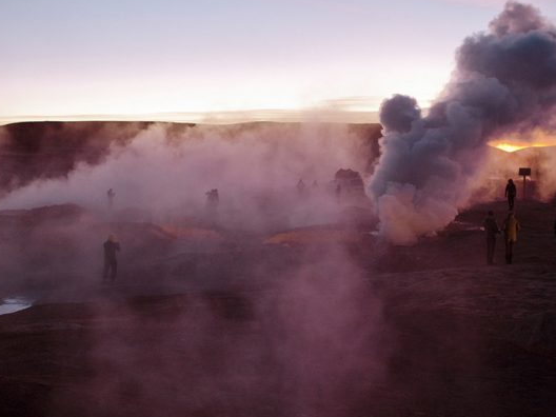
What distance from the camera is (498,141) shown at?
30.9m

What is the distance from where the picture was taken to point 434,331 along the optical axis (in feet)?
40.7

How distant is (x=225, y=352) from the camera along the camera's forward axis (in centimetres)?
1102

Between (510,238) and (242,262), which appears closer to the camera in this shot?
(510,238)

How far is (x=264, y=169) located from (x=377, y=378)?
53.6 metres

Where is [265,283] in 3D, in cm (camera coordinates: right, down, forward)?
(-37, 230, 1946)

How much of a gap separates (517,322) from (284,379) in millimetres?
4792

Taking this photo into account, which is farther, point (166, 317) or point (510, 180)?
point (510, 180)

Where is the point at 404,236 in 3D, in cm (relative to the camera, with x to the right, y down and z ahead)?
(521, 115, 2620)

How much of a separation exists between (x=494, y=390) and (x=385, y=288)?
7716mm

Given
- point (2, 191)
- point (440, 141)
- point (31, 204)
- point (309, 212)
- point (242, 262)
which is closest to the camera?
point (242, 262)

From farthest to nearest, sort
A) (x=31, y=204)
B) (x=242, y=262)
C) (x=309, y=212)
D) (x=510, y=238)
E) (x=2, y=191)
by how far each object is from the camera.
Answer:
(x=2, y=191)
(x=31, y=204)
(x=309, y=212)
(x=242, y=262)
(x=510, y=238)

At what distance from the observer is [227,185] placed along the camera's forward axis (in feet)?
174

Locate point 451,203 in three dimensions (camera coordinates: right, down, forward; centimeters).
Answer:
(776, -21, 2859)

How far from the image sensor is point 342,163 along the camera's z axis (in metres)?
73.1

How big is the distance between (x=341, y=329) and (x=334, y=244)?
13.1 metres

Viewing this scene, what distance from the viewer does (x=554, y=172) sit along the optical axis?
6342cm

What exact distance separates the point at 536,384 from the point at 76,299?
13211mm

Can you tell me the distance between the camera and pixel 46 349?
1061cm

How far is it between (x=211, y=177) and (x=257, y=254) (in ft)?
105

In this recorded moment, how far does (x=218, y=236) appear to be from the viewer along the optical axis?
29.5m

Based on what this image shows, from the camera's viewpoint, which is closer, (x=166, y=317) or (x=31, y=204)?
(x=166, y=317)

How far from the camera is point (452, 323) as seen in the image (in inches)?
503
